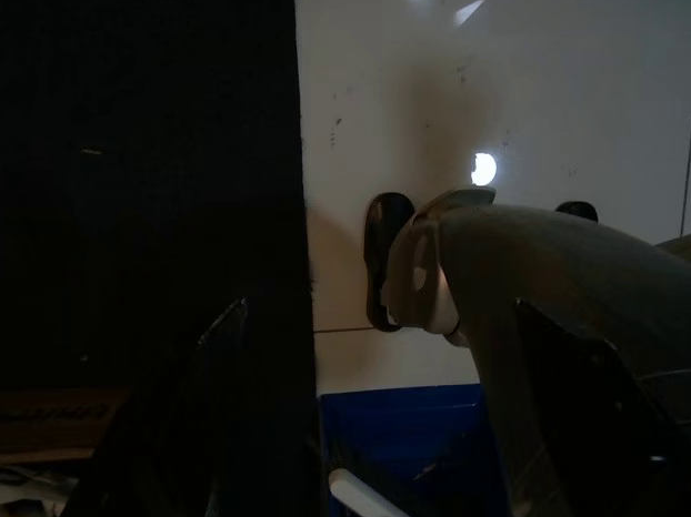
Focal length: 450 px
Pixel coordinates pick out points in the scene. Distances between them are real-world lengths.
Question: Length of the straight line joining the spot at column 344, row 446 and the spot at column 18, row 90? No need to be exact. Answer in a sentence.
Answer: It's about 62 cm.

Question: How far is it from the spot at column 379, row 27 over to the spot at column 283, row 254? No need to be exact. Tell me briefly.
Answer: About 31 cm, straight-line.

Question: So how far is the spot at column 599, row 184 from the spot at column 67, row 213? No need to be exact. Tell me briefly.
Answer: Roughly 71 cm.

Question: What's the range from the camera to the spot at column 18, row 90? No need to be exact. Tell me briefly.
Answer: Approximately 52 cm.

Question: Next: depth of the spot at column 344, row 446 minus depth of the spot at column 379, row 27. No need to be exact. Tell me briefly.
Answer: About 9 cm.

Question: i need the depth for the spot at column 283, row 254
No need to be exact. Tell me briefly.
Answer: 60 cm, roughly.

Question: How far does the camera sit from the spot at column 67, row 213? No need to be exact. Tell me briefly.
Answer: 55 cm, roughly.

Question: the spot at column 599, row 184 or the spot at column 250, row 37 nearer to camera
Answer in a sentence.
Answer: It looks like the spot at column 250, row 37 is nearer.

